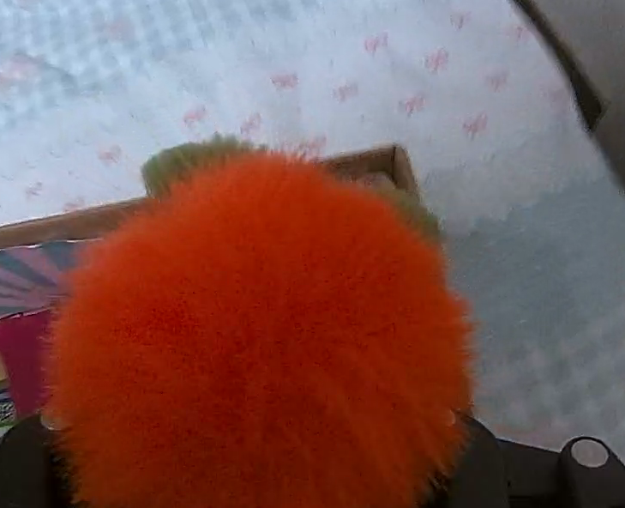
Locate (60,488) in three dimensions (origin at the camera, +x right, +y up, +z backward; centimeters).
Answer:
(-3.7, -3.8, -6.9)

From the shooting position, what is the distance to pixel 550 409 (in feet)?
0.770

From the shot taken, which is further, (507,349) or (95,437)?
(507,349)

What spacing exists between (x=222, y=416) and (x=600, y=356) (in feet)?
0.774

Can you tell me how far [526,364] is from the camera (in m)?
0.242

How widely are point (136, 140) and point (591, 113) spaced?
0.437 meters

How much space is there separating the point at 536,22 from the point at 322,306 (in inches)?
21.84

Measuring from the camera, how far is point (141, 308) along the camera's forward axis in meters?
0.075

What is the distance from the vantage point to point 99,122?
1.019 ft

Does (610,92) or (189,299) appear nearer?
(189,299)

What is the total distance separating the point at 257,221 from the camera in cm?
7.9

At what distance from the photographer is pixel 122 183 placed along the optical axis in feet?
0.975

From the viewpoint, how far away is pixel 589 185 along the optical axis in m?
0.266

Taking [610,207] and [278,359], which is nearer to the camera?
[278,359]

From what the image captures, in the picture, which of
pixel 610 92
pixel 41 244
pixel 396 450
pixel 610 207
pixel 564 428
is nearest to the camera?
pixel 396 450

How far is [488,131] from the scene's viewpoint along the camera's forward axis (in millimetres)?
276

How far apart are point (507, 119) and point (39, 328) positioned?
266 mm

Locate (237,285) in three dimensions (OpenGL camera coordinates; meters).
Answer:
(-0.010, -0.004, -0.073)

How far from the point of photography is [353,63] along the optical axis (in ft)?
0.966

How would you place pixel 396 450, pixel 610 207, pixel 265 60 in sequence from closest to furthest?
1. pixel 396 450
2. pixel 610 207
3. pixel 265 60

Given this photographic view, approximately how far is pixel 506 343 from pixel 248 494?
0.689 feet

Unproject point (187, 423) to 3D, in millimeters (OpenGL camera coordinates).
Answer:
(-16, -24, -68)
